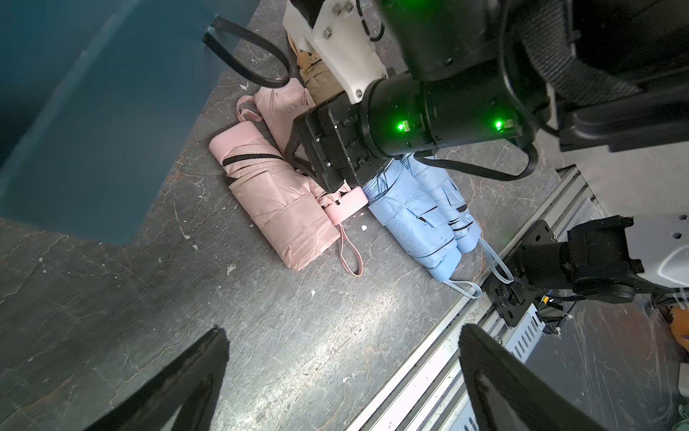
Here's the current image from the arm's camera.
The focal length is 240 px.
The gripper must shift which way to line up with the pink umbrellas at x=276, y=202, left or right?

Left.

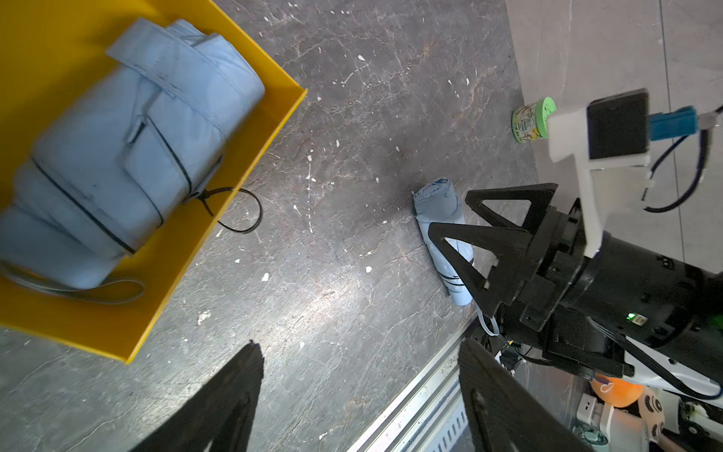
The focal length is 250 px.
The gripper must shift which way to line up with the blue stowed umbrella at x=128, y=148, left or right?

Left.

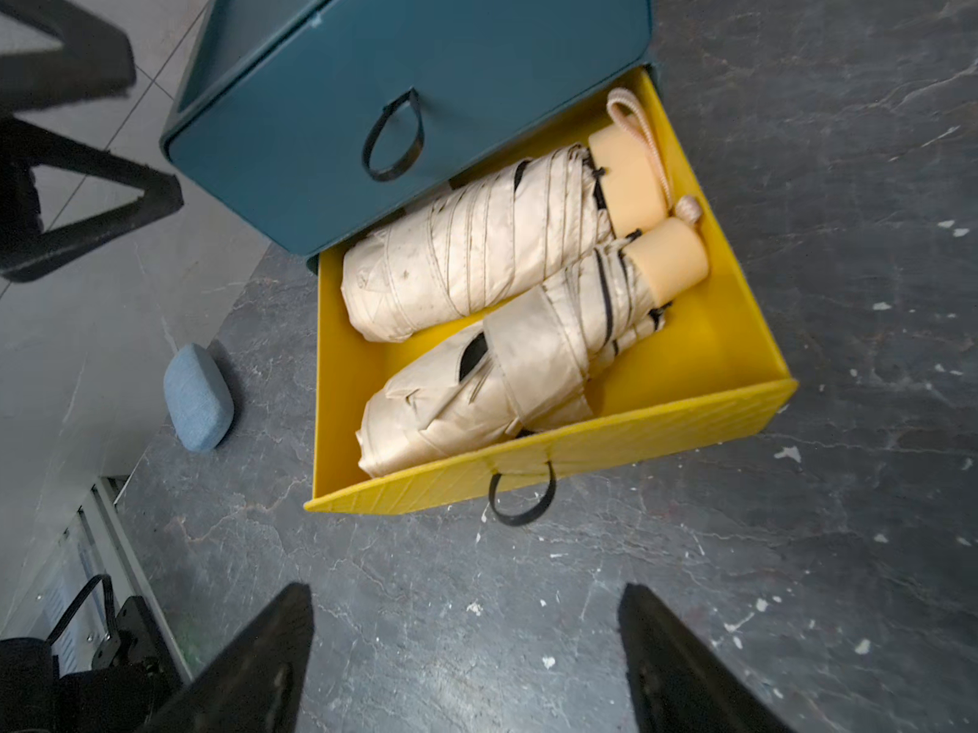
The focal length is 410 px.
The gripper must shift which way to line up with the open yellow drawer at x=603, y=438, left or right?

Right.

